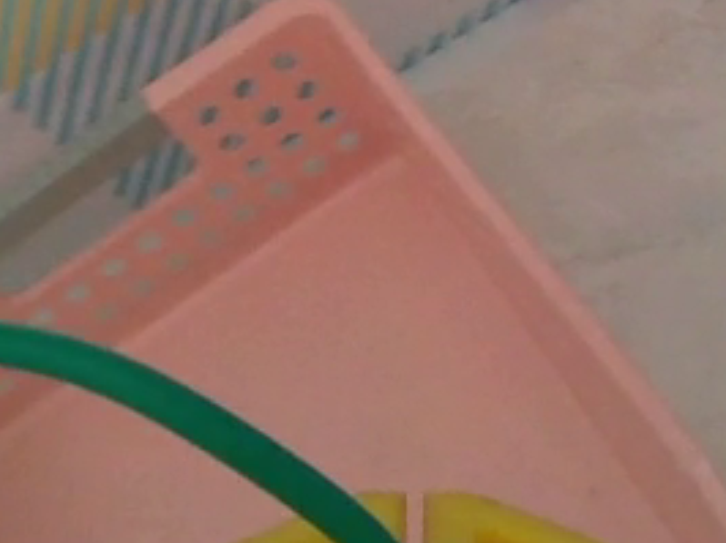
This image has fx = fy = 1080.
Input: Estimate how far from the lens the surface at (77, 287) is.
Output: 36.1 cm
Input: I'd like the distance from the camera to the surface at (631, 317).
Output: 32.7 cm
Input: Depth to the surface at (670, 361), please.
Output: 31.8 cm
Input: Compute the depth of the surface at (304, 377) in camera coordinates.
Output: 35.8 cm
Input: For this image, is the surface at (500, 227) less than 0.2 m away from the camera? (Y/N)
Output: N
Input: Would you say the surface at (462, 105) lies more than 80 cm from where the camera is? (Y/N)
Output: N
